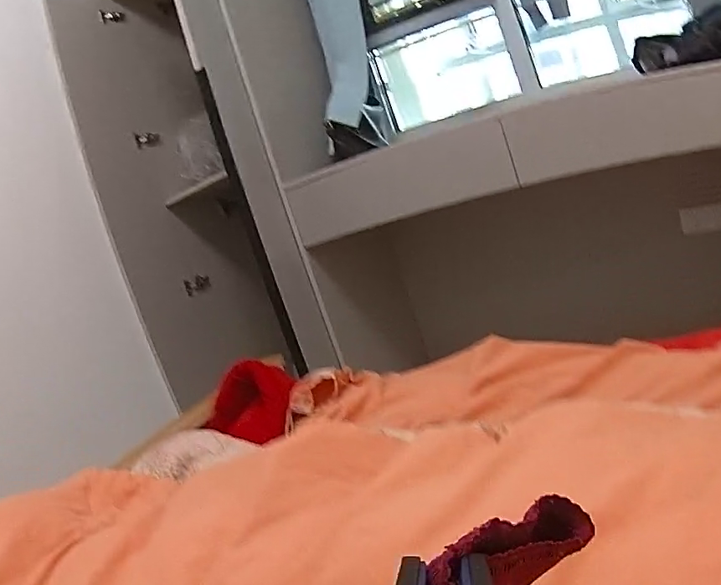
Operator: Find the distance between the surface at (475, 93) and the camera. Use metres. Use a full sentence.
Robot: The depth of the surface at (475, 93) is 2.32 m.
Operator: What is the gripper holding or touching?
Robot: A dark red knitted cloth item
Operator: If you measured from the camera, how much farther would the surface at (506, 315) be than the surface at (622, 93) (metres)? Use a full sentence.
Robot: The offset in depth of the surface at (506, 315) relative to the surface at (622, 93) is 0.87 m.
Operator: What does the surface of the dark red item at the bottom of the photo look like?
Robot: It has a knitted, ribbed-looking texture with a bumpy edge.
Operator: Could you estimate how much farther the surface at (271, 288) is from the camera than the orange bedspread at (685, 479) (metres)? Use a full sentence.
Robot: The difference in camera distance, the surface at (271, 288) minus the orange bedspread at (685, 479), is 1.32 m.
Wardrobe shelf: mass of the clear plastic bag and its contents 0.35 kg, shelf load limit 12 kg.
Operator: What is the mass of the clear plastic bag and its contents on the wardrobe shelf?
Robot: The bag and its contents have a mass of 0.35 kg.
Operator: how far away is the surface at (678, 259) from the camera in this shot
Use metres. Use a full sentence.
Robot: As far as I can tell, the surface at (678, 259) is 1.89 m from the camera.
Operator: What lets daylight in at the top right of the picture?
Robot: Window
